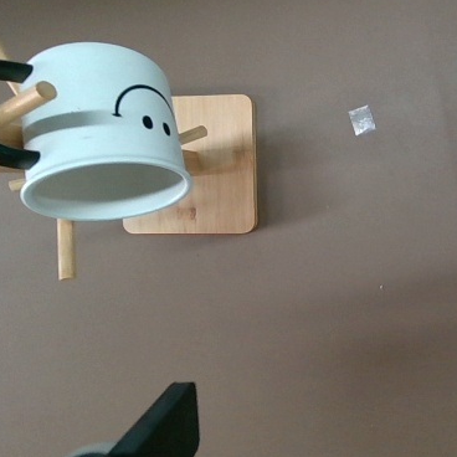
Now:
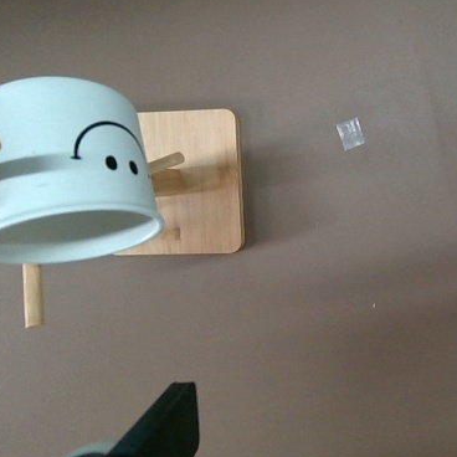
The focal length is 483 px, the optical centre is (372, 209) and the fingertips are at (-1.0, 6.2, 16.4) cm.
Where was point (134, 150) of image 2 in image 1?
[167, 114]
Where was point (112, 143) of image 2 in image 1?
[148, 105]
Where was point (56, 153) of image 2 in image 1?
[99, 109]
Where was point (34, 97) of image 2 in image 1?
[80, 59]
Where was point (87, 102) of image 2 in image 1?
[127, 67]
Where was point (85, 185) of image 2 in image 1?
[124, 140]
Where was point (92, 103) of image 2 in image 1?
[131, 68]
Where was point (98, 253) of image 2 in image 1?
[129, 214]
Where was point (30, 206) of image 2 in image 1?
[75, 156]
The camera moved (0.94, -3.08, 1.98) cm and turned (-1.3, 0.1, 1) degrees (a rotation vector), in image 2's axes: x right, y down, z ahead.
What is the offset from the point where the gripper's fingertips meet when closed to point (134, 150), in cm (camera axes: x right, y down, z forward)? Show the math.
Same point in image 1: (167, 114)
Lens distortion: small
Without the rotation = (167, 114) rotated by (1.3, -0.1, -1) degrees = (163, 106)
Disparity in y = 106 - 150 = -44 px
Pixels from centre = 106 - 209 = -103 px
Depth = (focal length × move down - pixels from centre × move ahead) / disparity = (483 × (-3.08) - (-103) × 1.98) / (-44) = (-1487.64 - (-203.94)) / (-44) = -1283.7 / (-44) = 29.2 cm
Right of the camera ≈ -14.6 cm
Down from the camera ≈ -3.6 cm
Offset = (right, down, depth) - fingertips = (-14.6, -3.6, 29.2) - (-1.0, 6.2, 16.4) = (-13.6, -9.8, 12.8) cm
Would closing now pinch that exact spot? no
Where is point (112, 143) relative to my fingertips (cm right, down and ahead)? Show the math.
Same point in image 1: (148, 105)
Lens distortion: small
Without the rotation = (148, 105) rotated by (1.3, -0.1, -1) degrees = (144, 97)
Disparity in y = 97 - 143 = -46 px
Pixels from centre = 97 - 209 = -112 px
Depth = (focal length × move down - pixels from centre × move ahead) / disparity = (483 × (-3.08) - (-112) × 1.98) / (-46) = (-1487.64 - (-221.76)) / (-46) = -1265.88 / (-46) = 27.5 cm
Right of the camera = (x - centre x) × depth / focal length = (112 - 372) × 27.5 / 483 = -14.8 cm
Down from the camera = (y - centre y) × depth / focal length = (143 - 209) × 27.5 / 483 = -3.8 cm
Offset = (right, down, depth) - fingertips = (-14.8, -3.8, 27.5) - (-1.0, 6.2, 16.4) = (-13.8, -10.0, 11.1) cm
Would closing now pinch that exact spot? no
